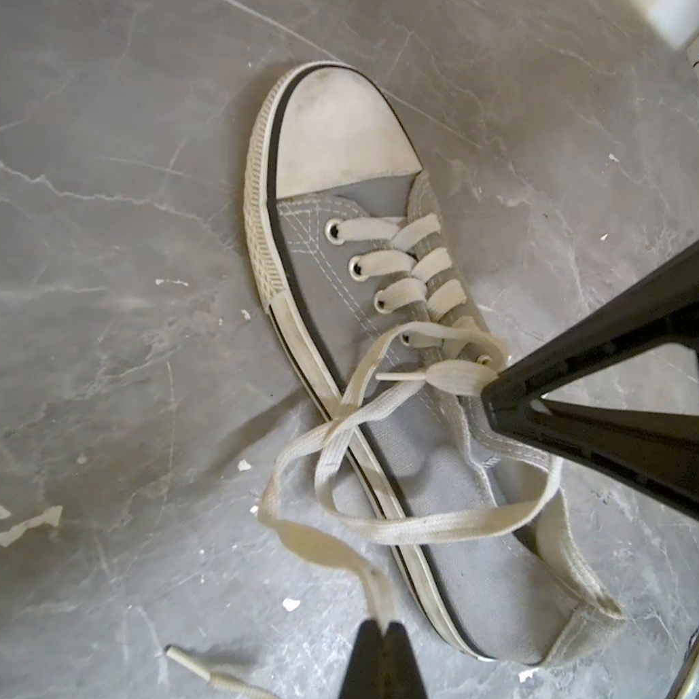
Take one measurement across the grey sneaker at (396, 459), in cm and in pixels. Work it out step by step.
Real span ≈ 21.9 cm
Endpoints: (250, 145), (488, 658)
Span in pixels = √((488 − 250)² + (658 − 145)²) = 566 px
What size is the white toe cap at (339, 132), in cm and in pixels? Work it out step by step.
Real span ≈ 4.7 cm
Endpoints: (327, 67), (349, 183)
Span in pixels = √((349 − 327)² + (183 − 67)²) = 118 px
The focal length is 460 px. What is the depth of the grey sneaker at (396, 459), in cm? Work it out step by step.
Distance from the camera = focal length × real span ÷ span in pixels = 460 × 21.9 ÷ 566 = 17.8 cm
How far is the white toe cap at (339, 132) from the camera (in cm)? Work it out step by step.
Distance from the camera = focal length × real span ÷ span in pixels = 460 × 4.7 ÷ 118 = 18.3 cm
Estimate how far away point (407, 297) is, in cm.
17.6
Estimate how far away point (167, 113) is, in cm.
19.5
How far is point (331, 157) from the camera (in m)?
0.180
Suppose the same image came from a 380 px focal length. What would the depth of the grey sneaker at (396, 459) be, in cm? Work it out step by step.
Distance from the camera = focal length × real span ÷ span in pixels = 380 × 21.9 ÷ 566 = 14.7 cm
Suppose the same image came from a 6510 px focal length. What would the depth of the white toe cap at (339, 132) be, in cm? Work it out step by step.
Distance from the camera = focal length × real span ÷ span in pixels = 6510 × 4.7 ÷ 118 = 259.3 cm
